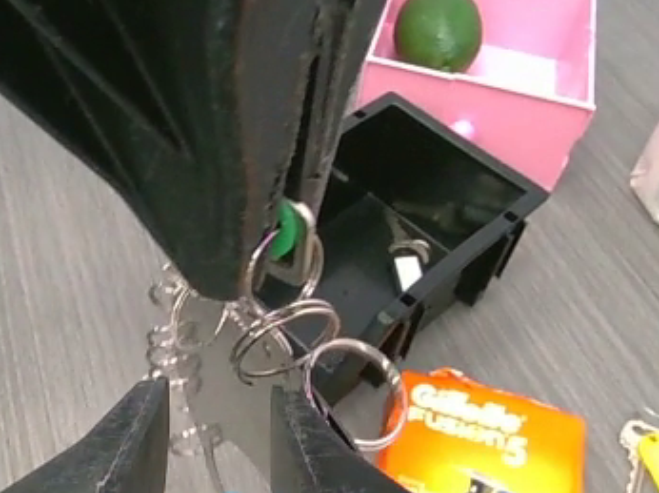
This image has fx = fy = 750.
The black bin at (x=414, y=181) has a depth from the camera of nineteen inches.
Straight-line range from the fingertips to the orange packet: eleven inches.
